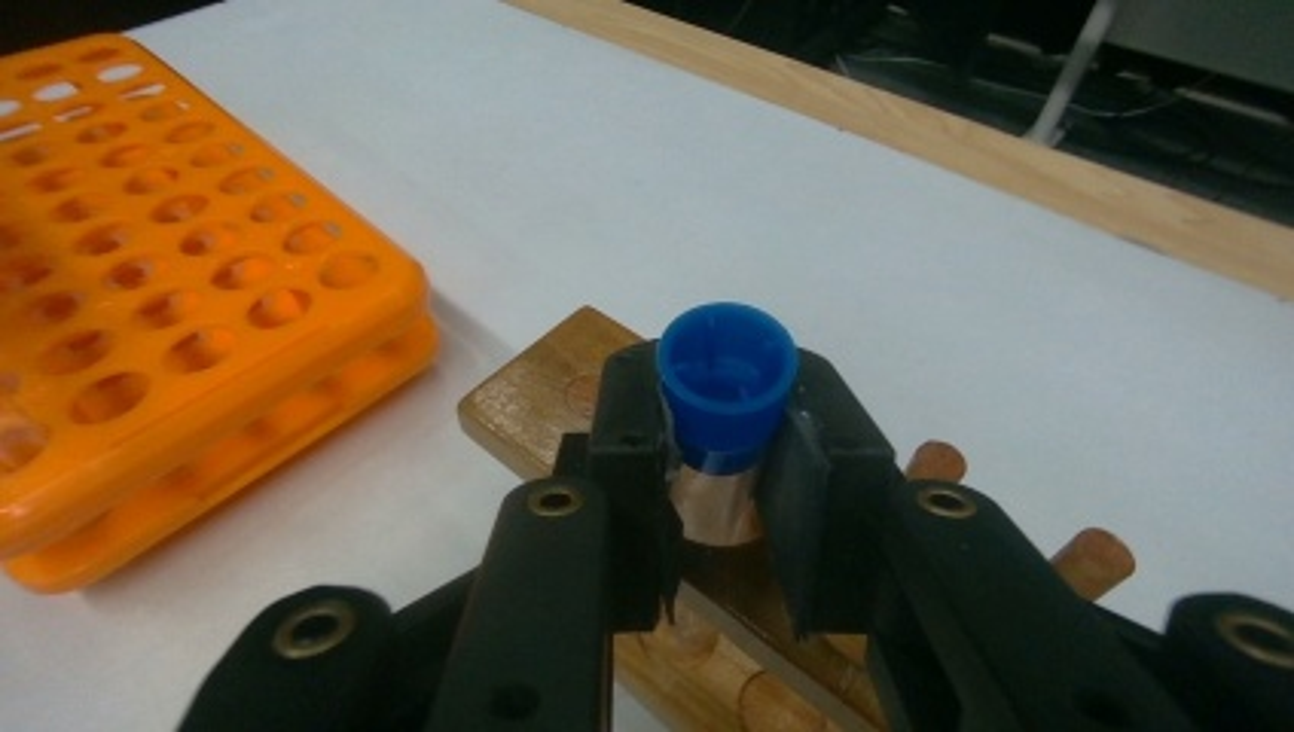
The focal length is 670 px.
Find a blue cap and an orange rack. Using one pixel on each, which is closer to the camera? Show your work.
Blue cap: at (724, 349), depth ≈ 8.6 cm
Orange rack: at (218, 321), depth ≈ 18.3 cm
Compare the depths: 8.6 < 18.3
Answer: blue cap
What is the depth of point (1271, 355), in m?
0.248
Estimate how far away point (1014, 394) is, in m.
0.233
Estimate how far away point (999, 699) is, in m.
0.048
